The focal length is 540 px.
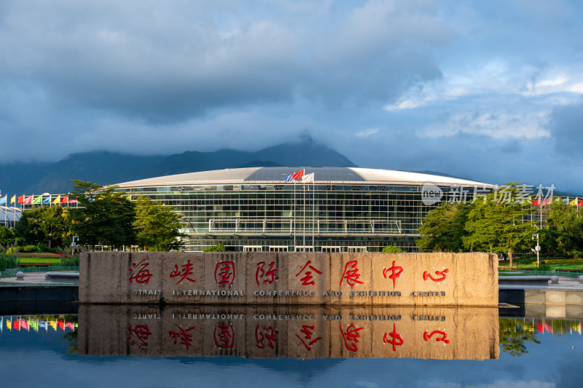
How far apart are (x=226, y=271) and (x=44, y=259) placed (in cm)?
4503

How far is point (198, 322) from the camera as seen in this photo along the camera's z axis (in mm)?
25031

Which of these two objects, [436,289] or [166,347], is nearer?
[166,347]

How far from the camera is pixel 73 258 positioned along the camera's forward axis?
5066 centimetres

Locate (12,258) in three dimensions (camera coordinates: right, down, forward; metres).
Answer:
(-26.10, 6.06, 50.41)

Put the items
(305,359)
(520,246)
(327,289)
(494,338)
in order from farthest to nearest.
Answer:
(520,246), (327,289), (494,338), (305,359)

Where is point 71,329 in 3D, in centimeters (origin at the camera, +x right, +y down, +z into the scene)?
(-963, 592, 2358)

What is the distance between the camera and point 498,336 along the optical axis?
22.3 meters

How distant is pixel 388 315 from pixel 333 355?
32.2 ft

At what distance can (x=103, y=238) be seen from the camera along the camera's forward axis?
5162cm

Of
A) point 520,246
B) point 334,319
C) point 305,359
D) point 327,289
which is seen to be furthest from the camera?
point 520,246

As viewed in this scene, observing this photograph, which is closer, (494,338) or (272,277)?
(494,338)

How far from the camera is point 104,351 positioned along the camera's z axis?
746 inches

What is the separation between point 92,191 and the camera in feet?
186

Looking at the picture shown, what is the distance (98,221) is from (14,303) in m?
18.9

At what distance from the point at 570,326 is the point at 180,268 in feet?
67.6

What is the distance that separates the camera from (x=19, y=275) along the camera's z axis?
39438mm

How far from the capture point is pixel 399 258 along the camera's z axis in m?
31.3

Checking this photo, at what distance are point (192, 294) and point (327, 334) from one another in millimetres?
11477

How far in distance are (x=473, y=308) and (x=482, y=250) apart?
109 ft

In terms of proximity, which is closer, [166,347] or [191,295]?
[166,347]

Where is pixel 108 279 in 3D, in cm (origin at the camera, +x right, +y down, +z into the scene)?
(-1061, 500, 3136)

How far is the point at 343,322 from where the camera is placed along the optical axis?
996 inches
